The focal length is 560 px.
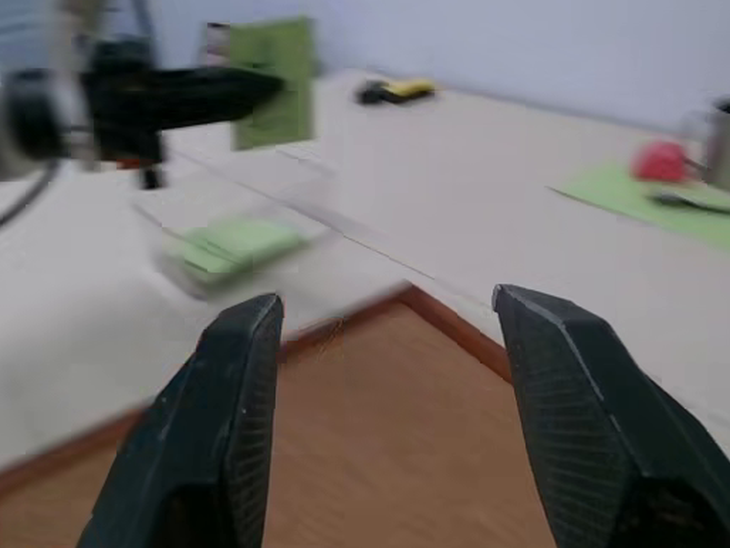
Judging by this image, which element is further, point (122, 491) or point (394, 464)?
point (394, 464)

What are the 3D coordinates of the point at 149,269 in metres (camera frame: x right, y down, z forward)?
(-0.177, -0.004, 0.454)

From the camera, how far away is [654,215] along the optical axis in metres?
0.49

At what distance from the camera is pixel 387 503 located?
0.26m

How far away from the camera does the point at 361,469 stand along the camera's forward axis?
277mm

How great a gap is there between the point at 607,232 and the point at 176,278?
353mm

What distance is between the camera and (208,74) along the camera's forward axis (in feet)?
0.97

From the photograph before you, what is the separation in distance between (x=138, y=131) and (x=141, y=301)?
17.4 cm

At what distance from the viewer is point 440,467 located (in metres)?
0.28

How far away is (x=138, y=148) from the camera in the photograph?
0.29 meters

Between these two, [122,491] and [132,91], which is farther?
[132,91]

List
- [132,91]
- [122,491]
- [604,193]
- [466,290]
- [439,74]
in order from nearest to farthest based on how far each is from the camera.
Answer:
1. [122,491]
2. [132,91]
3. [466,290]
4. [604,193]
5. [439,74]

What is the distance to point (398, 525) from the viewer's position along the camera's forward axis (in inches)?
9.95

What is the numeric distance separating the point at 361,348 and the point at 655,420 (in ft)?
0.94

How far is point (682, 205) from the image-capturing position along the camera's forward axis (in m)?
0.50

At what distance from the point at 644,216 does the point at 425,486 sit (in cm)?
33.8

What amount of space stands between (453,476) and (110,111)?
247 millimetres

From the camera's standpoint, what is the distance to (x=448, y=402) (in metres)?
0.31

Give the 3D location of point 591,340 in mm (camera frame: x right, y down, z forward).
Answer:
(29, 9, 75)

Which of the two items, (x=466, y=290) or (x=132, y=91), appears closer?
(x=132, y=91)

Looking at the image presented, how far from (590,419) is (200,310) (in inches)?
14.50

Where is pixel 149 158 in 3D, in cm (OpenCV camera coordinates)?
(-11.7, -6.3, 29.6)

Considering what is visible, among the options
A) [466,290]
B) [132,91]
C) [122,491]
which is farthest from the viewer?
[466,290]
